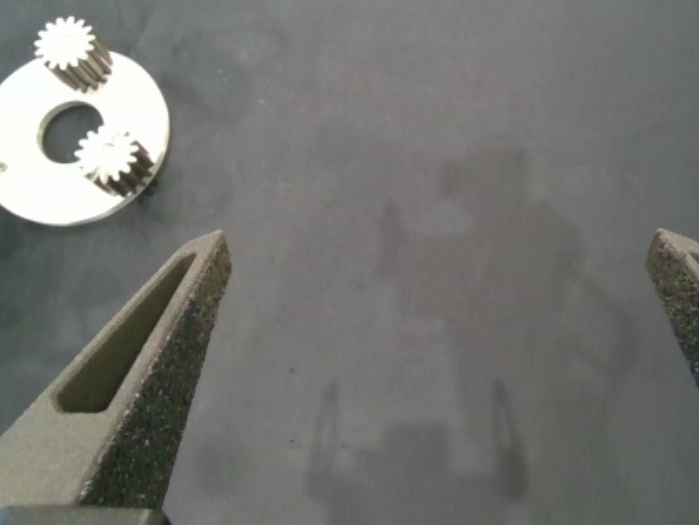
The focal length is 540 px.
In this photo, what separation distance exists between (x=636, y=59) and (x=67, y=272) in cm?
43.4

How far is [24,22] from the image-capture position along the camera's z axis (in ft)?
1.450

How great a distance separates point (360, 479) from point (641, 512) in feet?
0.563

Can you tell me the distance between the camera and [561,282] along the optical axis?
1.144 feet

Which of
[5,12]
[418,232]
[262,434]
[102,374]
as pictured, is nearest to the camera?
[102,374]

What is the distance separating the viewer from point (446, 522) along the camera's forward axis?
32.0 centimetres

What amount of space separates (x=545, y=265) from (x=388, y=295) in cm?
10.6

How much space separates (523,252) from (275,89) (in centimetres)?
21.5

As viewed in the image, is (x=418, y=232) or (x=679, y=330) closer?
(x=679, y=330)

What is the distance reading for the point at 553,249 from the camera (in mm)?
355

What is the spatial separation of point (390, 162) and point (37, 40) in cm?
29.3

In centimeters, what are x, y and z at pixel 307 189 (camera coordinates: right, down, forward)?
(-2.9, -5.1, 38.3)

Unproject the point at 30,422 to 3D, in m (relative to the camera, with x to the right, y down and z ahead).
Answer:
(-0.044, 0.022, 0.078)

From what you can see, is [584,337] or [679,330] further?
[584,337]

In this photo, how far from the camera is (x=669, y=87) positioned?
0.376m

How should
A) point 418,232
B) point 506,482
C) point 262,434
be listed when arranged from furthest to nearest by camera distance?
point 418,232 → point 262,434 → point 506,482

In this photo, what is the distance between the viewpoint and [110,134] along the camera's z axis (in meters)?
0.370

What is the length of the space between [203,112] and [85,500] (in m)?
0.372

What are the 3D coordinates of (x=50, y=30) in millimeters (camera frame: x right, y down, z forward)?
(-207, -161, 393)

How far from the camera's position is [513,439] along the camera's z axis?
12.90 inches

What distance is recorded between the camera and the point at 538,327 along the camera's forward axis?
13.51 inches

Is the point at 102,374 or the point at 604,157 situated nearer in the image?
the point at 102,374

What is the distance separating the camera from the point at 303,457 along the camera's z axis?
338mm
